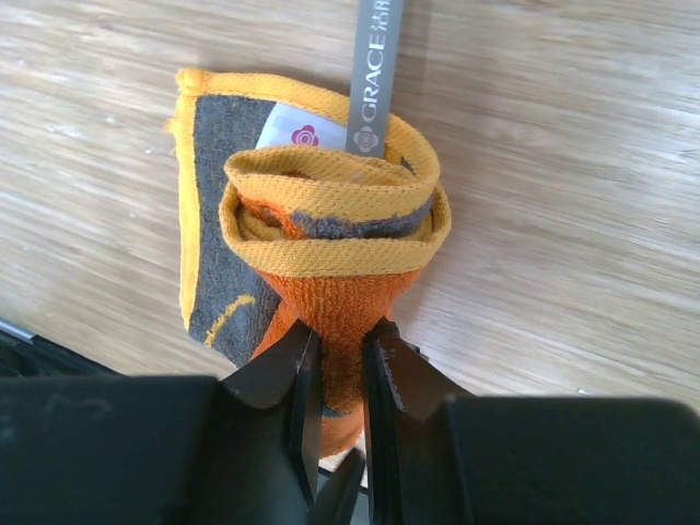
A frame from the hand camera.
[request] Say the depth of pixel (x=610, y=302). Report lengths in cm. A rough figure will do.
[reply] 15
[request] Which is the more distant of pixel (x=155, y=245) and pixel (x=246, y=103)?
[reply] pixel (x=155, y=245)
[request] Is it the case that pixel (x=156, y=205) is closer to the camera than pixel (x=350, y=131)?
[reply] Nope.
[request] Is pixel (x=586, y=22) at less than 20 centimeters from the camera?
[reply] Yep.
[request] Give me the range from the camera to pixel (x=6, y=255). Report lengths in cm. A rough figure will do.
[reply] 29
